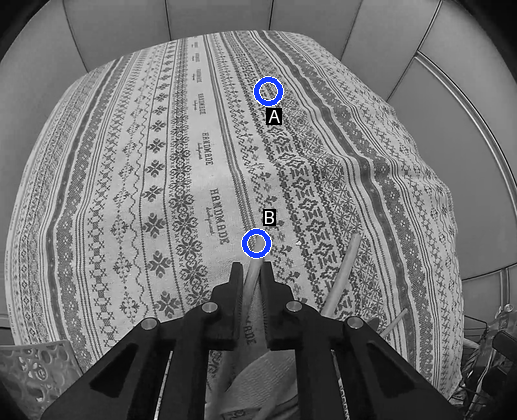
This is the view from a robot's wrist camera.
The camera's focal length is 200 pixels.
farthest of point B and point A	Point A.
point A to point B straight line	18.3 cm.
